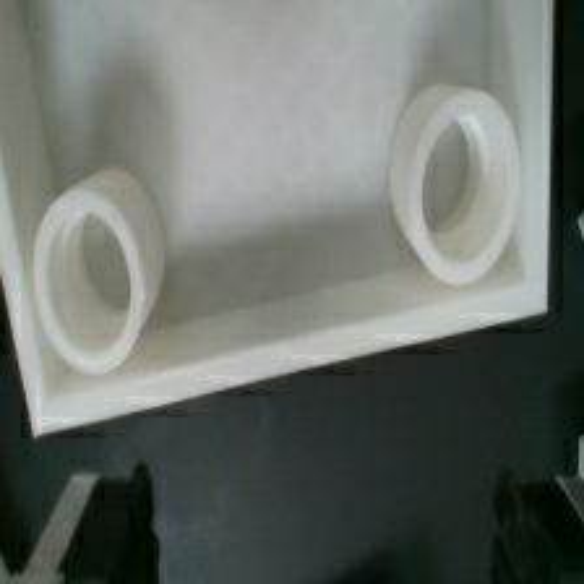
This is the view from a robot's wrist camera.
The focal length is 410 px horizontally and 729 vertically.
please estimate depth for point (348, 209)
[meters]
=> approx. 0.151 metres
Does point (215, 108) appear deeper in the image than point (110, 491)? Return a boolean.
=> true
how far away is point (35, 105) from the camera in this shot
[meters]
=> approx. 0.137 metres
